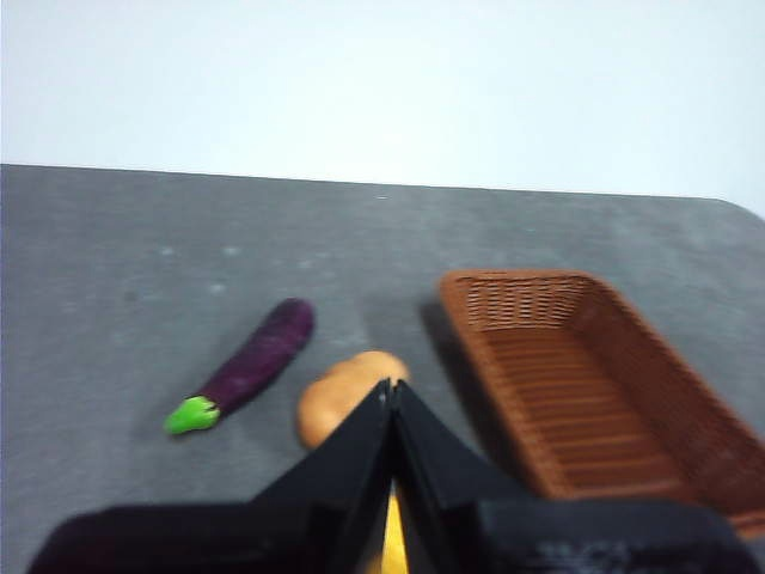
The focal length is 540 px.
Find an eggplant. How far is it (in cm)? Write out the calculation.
Position in the image: (269, 349)
Edge pixels: (229, 359), (261, 390)
Apparent size = √((261 - 229)² + (390 - 359)²) = 45 px
Real size ≈ 3.4 cm
Depth = focal length × real size / apparent size = 540 × 3.4 / 45 = 40.8 cm
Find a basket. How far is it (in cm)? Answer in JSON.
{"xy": [606, 415], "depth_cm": 49.1}
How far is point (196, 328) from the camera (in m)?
0.490
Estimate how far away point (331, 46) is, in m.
0.689
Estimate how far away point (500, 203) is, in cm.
84.7
